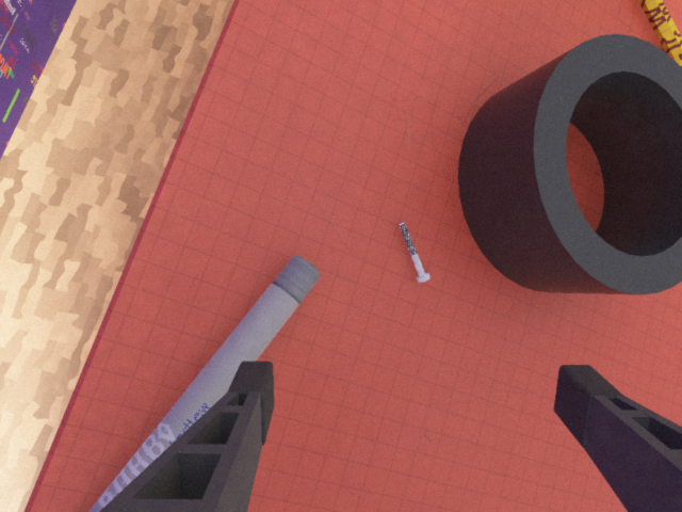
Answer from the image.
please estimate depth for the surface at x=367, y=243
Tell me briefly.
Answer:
The surface at x=367, y=243 sits 19.9 centimeters from the camera.
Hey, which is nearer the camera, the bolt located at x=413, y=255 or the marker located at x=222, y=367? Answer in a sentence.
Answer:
Looking at the bolt located at x=413, y=255 and the marker located at x=222, y=367, the camera sits closer to the marker.
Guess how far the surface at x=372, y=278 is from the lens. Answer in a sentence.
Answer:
The surface at x=372, y=278 lies at roughly 19.9 centimeters from the camera.
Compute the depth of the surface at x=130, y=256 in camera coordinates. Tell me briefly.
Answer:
The depth of the surface at x=130, y=256 is 16.9 centimeters.
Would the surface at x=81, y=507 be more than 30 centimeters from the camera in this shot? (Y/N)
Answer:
N.
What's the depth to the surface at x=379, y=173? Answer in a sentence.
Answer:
Along the camera's viewing axis, the surface at x=379, y=173 is 20.3 centimeters out.
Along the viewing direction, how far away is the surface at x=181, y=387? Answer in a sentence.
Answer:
From where the picture was taken, the surface at x=181, y=387 is about 17.1 centimeters away.
